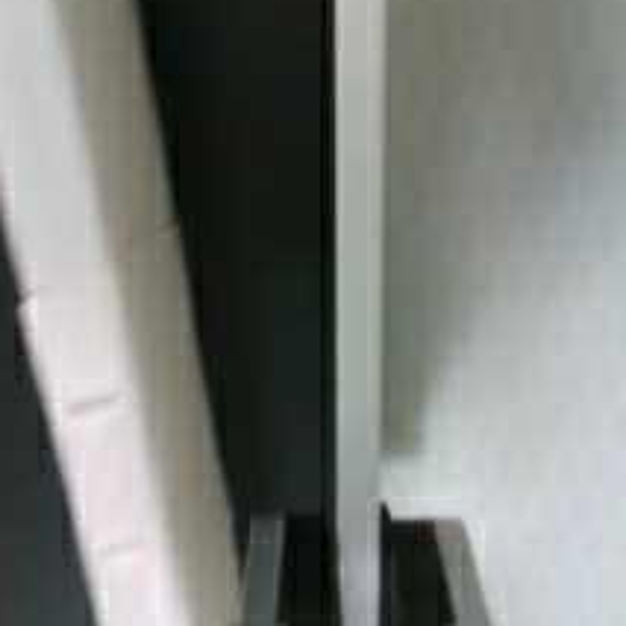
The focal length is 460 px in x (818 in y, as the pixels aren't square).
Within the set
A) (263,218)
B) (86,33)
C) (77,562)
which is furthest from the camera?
(77,562)

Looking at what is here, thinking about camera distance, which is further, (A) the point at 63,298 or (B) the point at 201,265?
(B) the point at 201,265

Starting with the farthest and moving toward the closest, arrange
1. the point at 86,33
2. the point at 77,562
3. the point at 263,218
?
the point at 77,562 → the point at 263,218 → the point at 86,33

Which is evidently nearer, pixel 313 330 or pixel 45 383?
pixel 45 383

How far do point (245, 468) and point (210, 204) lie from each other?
0.137ft

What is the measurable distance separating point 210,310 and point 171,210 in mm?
17

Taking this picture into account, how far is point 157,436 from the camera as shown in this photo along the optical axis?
3.99 inches

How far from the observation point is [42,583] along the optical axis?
0.480 feet

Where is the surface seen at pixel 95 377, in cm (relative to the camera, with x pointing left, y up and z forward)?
(4.5, -0.8, 9.9)

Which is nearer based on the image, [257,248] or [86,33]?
[86,33]

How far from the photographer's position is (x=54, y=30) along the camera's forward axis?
8.7cm

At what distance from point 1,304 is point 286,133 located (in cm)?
8.5

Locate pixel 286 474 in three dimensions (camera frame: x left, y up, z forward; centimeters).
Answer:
(0.7, -2.5, 12.8)

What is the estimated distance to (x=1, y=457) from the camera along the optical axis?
140mm

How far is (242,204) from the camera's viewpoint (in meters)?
0.12

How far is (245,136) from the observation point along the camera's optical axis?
4.49 inches

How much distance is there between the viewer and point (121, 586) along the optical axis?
0.11 metres

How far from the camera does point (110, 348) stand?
0.10m

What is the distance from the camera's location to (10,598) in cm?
14.9

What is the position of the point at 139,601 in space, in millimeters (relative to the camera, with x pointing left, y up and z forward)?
(39, -37, 107)

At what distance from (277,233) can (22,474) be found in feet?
0.29

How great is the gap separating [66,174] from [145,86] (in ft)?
0.09

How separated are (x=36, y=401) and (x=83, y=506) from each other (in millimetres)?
43
